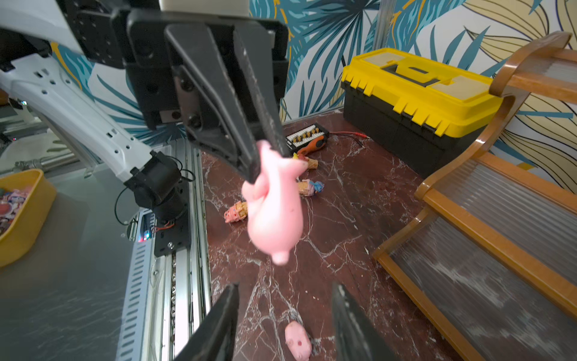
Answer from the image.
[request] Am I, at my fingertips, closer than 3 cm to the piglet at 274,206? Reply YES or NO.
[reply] NO
